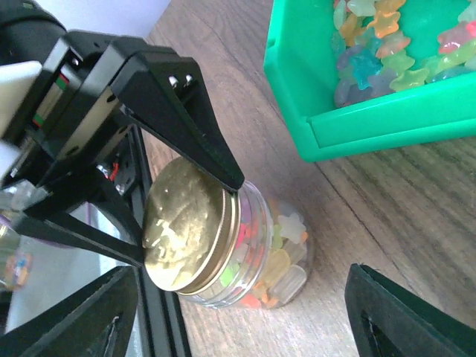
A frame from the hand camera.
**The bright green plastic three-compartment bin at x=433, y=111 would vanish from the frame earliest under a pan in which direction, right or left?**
left

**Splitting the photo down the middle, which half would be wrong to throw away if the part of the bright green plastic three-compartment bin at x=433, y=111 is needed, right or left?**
right

